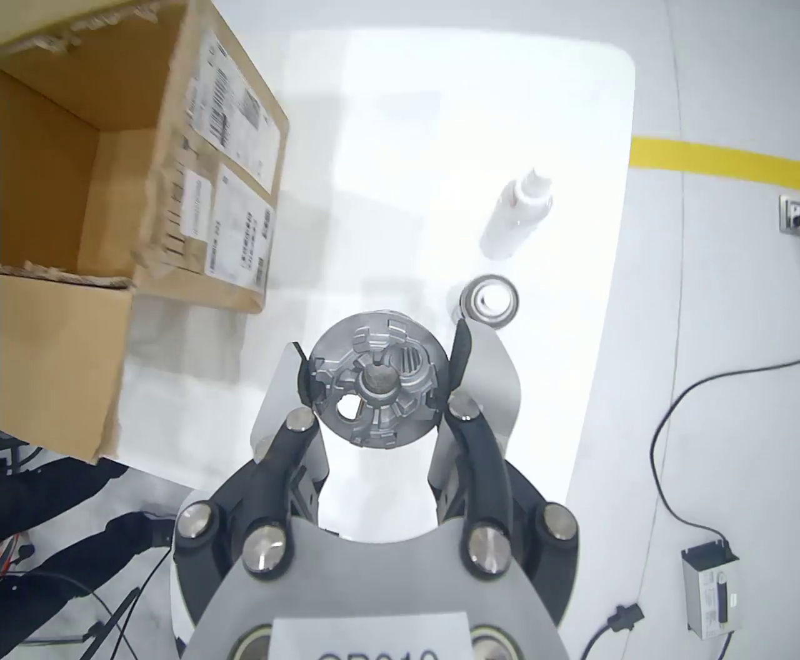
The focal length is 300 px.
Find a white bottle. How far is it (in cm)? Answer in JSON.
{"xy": [526, 200], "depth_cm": 20.5}
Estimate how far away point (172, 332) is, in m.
0.380
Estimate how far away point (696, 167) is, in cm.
81.2
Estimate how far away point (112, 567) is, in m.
0.827
